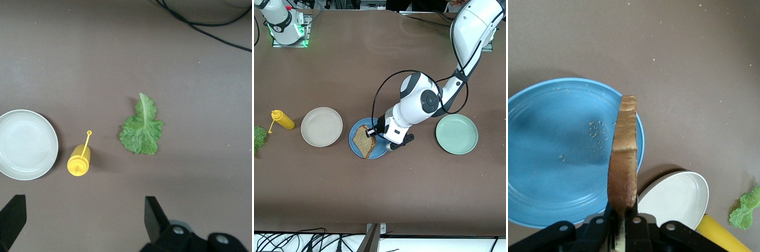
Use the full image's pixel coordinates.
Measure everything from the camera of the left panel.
depth to the yellow squeeze bottle at (79, 164) (centimeters) = 43.3
the yellow squeeze bottle at (79, 164) left/right from fingers (centimeters) = left 3.3
